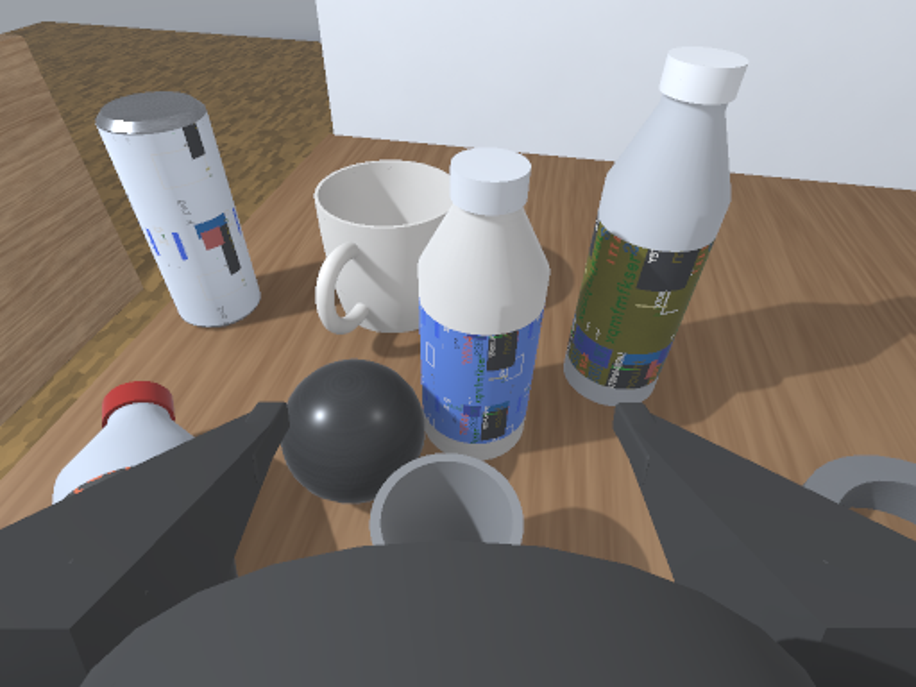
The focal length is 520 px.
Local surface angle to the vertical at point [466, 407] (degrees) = 0
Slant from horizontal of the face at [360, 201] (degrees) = 88
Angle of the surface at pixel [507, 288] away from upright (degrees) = 28
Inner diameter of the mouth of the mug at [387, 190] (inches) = 3.3
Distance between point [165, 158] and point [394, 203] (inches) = 5.8
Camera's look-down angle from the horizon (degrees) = 43
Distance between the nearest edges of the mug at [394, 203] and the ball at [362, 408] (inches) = 1.6
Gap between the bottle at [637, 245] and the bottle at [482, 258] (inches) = 1.4
